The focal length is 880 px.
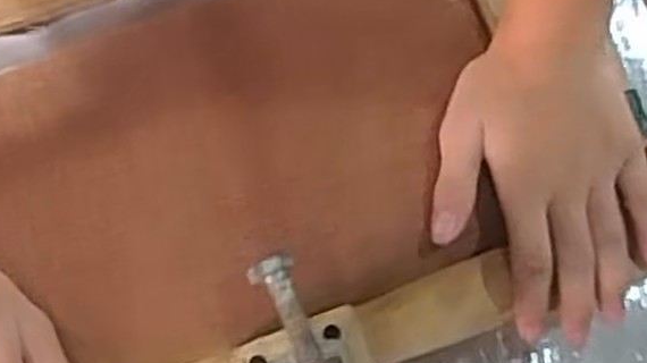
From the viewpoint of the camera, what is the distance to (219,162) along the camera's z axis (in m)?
0.50

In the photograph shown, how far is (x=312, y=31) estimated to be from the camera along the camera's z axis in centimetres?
52.7

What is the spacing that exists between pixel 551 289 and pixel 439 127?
112mm

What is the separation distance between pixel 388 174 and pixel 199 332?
0.461 feet

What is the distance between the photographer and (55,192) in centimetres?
49.4

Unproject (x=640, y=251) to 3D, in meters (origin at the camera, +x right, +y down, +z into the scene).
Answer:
(0.182, 0.040, 0.531)

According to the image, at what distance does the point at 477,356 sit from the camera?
584 millimetres

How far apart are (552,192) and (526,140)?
34mm

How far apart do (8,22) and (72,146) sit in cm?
11.2

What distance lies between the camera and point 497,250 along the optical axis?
0.53m

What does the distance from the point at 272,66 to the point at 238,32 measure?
32 mm

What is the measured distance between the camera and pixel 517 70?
19.47 inches

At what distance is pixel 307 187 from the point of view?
502 mm

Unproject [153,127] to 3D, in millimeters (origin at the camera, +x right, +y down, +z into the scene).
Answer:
(-99, -31, 506)

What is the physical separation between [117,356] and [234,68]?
0.591 feet

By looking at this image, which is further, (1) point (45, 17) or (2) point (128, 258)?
(1) point (45, 17)

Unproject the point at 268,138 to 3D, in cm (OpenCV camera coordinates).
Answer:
(-3.2, -2.5, 50.7)

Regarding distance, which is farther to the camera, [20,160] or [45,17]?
[45,17]

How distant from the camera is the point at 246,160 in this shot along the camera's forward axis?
50.4 cm

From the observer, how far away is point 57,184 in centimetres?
49.5
